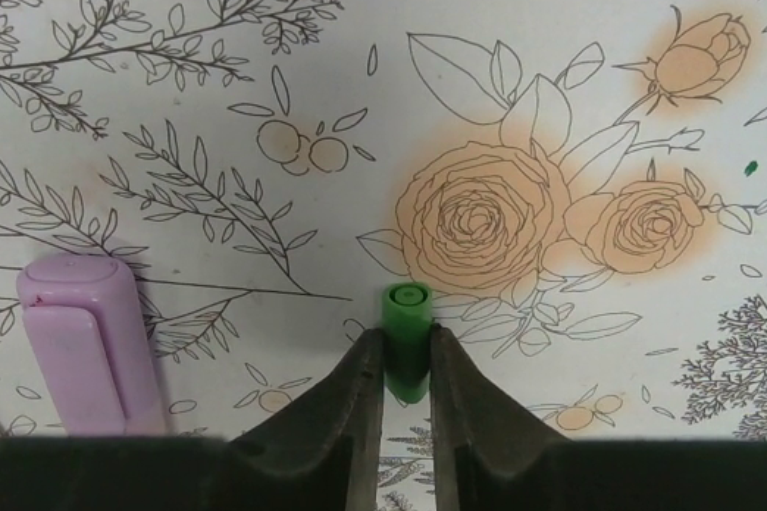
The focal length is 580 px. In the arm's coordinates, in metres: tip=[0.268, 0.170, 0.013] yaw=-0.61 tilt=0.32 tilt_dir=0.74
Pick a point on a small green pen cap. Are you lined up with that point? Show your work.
Small green pen cap: pixel (406, 303)
Going straight down, the gripper lands at: (406, 340)
Offset right in the picture ≈ 0.000 m
Offset up in the picture ≈ 0.014 m
Picture right, in the arm's axes = (cos(yaw), sin(yaw)) = (cos(-0.61), sin(-0.61)) = (0.820, -0.573)
Picture up, in the arm's axes = (-sin(yaw), cos(yaw)) = (0.573, 0.820)
Move = offset right * picture right + offset up * picture up = 0.000 * (0.820, -0.573) + 0.014 * (0.573, 0.820) = (0.008, 0.011) m
Goal = tip + move = (0.268, 0.170) + (0.008, 0.011) = (0.276, 0.181) m
Distance to move = sqrt(0.008^2 + 0.011^2) = 0.014 m
Lined up (within 0.02 m)? 0.014 < 0.02, so yes
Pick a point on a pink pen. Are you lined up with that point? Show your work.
Pink pen: pixel (83, 319)
Going straight down, the gripper lands at: (406, 340)
Offset right in the picture ≈ -0.068 m
Offset up in the picture ≈ 0.023 m
Picture right, in the arm's axes = (cos(yaw), sin(yaw)) = (cos(-0.61), sin(-0.61)) = (0.820, -0.573)
Picture up, in the arm's axes = (-sin(yaw), cos(yaw)) = (0.573, 0.820)
Move = offset right * picture right + offset up * picture up = -0.068 * (0.820, -0.573) + 0.023 * (0.573, 0.820) = (-0.043, 0.058) m
Goal = tip + move = (0.268, 0.170) + (-0.043, 0.058) = (0.225, 0.228) m
Distance to move = sqrt((-0.043)^2 + 0.058^2) = 0.072 m
Lined up (within 0.02 m)? 0.072 >= 0.02, so no
